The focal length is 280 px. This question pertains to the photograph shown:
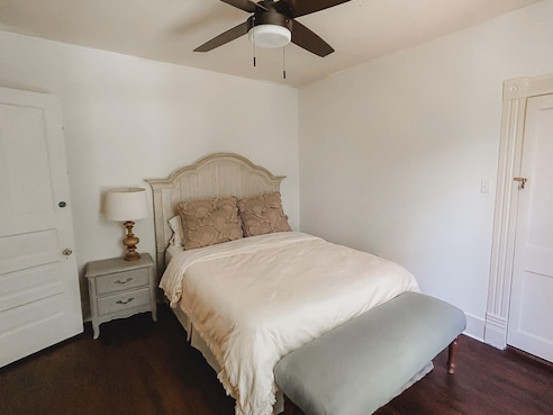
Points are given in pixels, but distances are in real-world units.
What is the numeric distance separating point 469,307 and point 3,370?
3539mm

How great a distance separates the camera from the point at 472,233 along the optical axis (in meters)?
2.18

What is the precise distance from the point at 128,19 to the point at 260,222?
2.02 m

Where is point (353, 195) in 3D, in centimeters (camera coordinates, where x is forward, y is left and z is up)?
(318, -90, 15)

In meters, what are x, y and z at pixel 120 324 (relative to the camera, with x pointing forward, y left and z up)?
(2.79, 1.41, -1.07)

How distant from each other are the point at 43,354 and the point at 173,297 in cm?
108

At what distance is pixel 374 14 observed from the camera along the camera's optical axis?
6.17ft

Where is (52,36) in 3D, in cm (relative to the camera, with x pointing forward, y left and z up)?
(240, 176, 136)

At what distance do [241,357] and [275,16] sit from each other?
1.67 metres

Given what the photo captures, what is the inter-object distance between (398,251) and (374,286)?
3.46ft

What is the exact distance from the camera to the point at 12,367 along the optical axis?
2265 millimetres

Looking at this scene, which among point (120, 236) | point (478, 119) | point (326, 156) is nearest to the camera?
point (478, 119)

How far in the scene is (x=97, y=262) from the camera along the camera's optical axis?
8.94ft

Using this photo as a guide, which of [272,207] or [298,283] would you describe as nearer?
[298,283]

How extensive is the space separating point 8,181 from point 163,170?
3.77 feet

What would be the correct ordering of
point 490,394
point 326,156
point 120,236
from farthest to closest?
point 326,156, point 120,236, point 490,394

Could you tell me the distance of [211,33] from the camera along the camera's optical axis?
2.26 metres

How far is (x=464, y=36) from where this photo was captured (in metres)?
2.06

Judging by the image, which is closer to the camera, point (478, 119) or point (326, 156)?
point (478, 119)

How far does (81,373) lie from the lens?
6.99 feet

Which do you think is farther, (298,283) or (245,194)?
(245,194)

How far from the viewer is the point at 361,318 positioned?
65.5 inches

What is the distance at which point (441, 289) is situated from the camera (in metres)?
2.44
